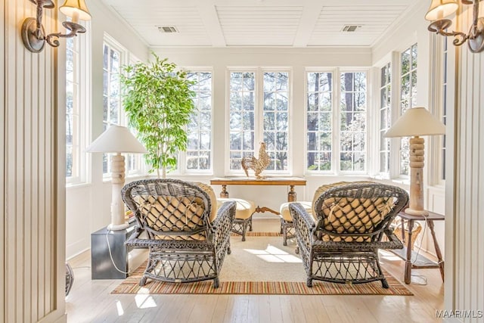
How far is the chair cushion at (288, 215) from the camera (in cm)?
337.9
